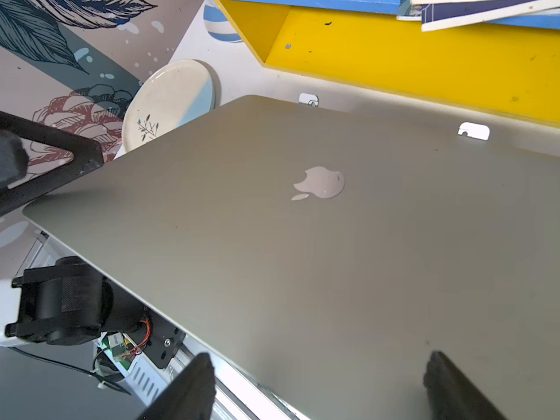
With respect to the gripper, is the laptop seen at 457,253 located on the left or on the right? It's right for the laptop seen at 457,253.
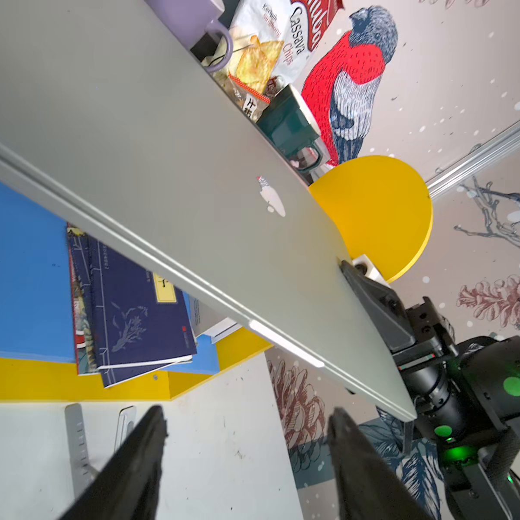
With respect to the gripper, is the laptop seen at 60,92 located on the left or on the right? It's left for the laptop seen at 60,92.
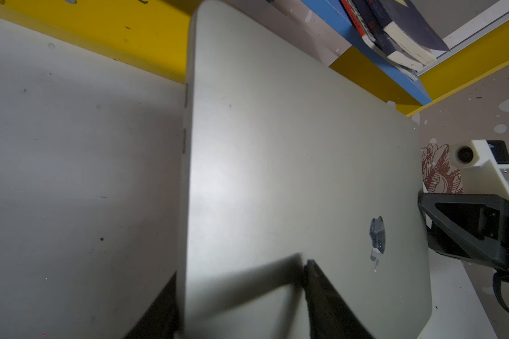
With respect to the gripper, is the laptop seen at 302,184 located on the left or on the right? It's right for the laptop seen at 302,184.
